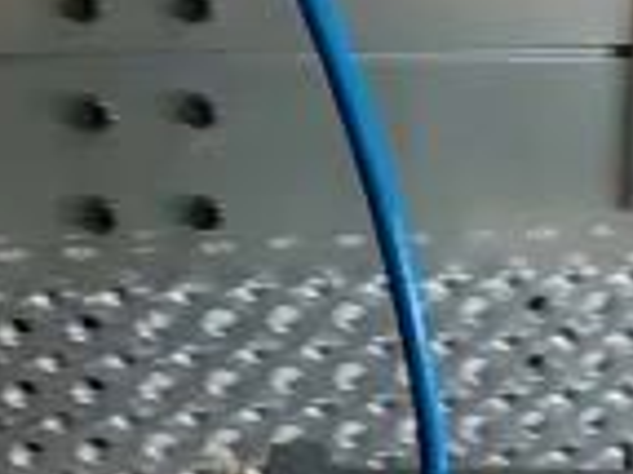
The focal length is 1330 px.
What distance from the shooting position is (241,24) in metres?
0.391

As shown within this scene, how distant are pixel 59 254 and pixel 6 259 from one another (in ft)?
0.050

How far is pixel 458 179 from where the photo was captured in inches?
15.93

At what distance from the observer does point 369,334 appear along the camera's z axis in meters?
0.416

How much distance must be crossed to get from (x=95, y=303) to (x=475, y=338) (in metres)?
0.117

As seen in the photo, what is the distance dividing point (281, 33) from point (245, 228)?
0.192 ft

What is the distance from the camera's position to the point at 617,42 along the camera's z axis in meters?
0.396

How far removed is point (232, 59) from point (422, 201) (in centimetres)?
7.0

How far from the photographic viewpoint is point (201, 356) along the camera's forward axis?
0.416 meters

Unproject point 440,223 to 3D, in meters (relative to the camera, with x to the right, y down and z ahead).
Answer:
(0.038, -0.004, 0.408)

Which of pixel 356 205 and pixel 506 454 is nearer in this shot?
pixel 356 205

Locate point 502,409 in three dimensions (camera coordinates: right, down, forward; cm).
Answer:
(6.0, 5.6, 42.4)

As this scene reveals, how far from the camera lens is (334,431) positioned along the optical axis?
0.424 metres

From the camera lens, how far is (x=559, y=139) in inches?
15.85

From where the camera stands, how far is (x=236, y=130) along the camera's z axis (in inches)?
15.68

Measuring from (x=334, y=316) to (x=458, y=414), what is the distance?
0.052m

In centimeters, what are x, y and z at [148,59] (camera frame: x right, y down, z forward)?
(-4.7, -5.0, 39.2)

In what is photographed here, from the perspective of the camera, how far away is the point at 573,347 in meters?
0.420
